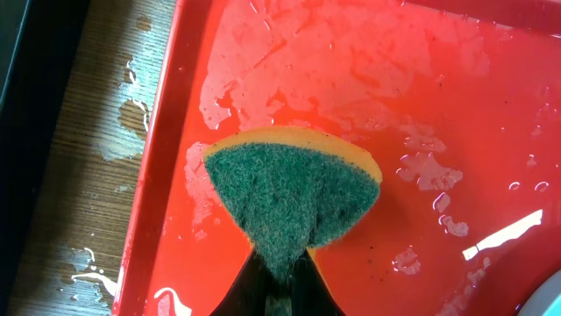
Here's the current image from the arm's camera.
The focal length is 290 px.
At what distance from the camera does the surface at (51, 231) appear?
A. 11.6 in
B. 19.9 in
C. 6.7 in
C.
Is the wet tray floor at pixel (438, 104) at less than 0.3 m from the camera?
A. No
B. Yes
B.
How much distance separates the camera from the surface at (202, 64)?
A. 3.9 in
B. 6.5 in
B.
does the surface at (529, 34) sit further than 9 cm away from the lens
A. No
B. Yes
B.
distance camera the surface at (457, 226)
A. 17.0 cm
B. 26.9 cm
A.
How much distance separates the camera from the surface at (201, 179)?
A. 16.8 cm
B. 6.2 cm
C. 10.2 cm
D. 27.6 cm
A.
